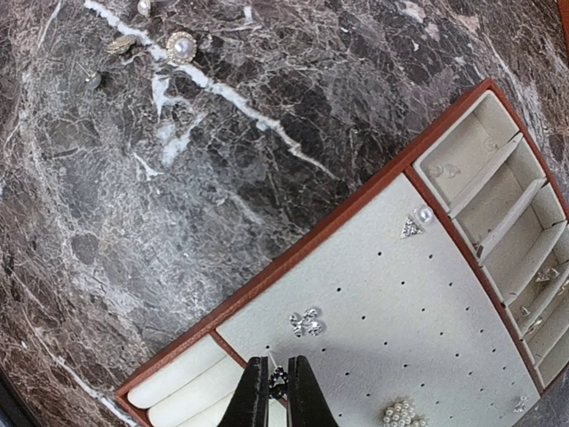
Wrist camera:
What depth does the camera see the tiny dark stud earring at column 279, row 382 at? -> The depth of the tiny dark stud earring at column 279, row 382 is 3.4 inches.
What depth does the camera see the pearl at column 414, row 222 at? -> The depth of the pearl at column 414, row 222 is 3.9 inches.
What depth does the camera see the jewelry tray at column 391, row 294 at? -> The depth of the jewelry tray at column 391, row 294 is 4.0 inches.
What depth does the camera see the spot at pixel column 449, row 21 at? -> The depth of the spot at pixel column 449, row 21 is 4.7 inches.
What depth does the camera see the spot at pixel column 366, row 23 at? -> The depth of the spot at pixel column 366, row 23 is 4.8 inches.
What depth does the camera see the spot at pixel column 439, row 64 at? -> The depth of the spot at pixel column 439, row 64 is 4.7 inches.
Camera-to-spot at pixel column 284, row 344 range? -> Measured from the camera, the spot at pixel column 284, row 344 is 4.0 inches away.
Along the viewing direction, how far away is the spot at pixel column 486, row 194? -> Seen from the camera, the spot at pixel column 486, row 194 lies at a depth of 4.7 inches.
